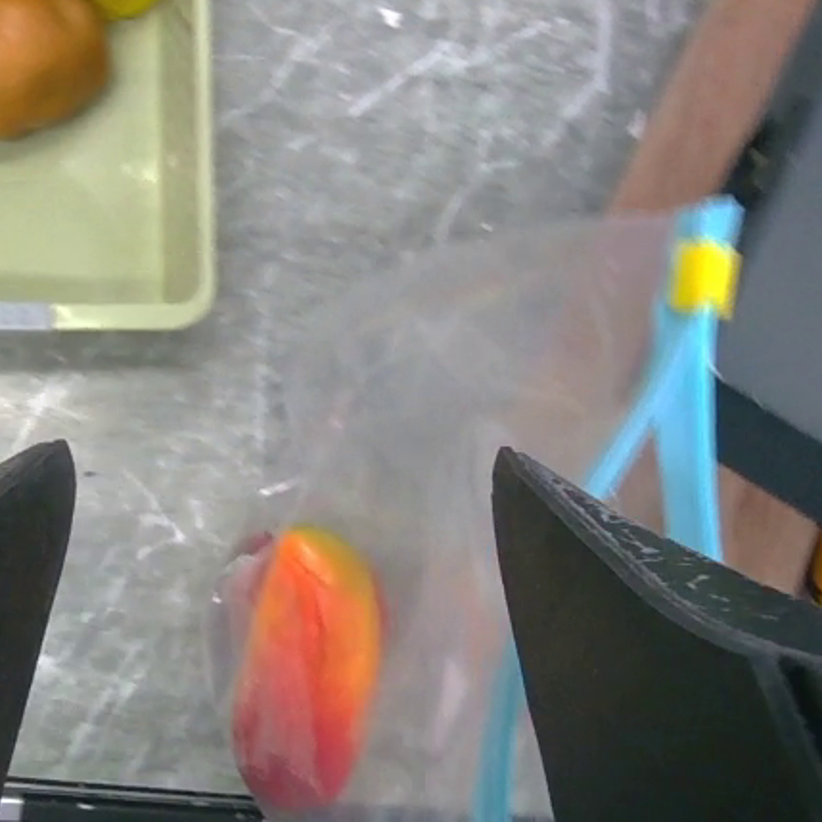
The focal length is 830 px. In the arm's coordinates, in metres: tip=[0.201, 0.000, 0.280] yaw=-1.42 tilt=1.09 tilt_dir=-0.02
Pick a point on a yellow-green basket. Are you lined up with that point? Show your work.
Yellow-green basket: pixel (50, 236)
Spot straight below the gripper: (125, 493)
Error right in the image ≈ -0.044 m
Error up in the image ≈ 0.124 m
Image right, in the arm's axes = (cos(yaw), sin(yaw)) = (cos(-1.42), sin(-1.42)) = (0.150, -0.989)
Image up, in the arm's axes = (-sin(yaw), cos(yaw)) = (0.989, 0.150)
Move = error right × image right + error up × image up = -0.044 × (0.150, -0.989) + 0.124 × (0.989, 0.150) = (0.116, 0.062) m
Target = tip + move = (0.201, 0.000) + (0.116, 0.062) = (0.317, 0.062) m
Length of the move = √(0.116² + 0.062²) = 0.132 m
Lined up (within 0.02 m)? 0.132 ≥ 0.02, so no
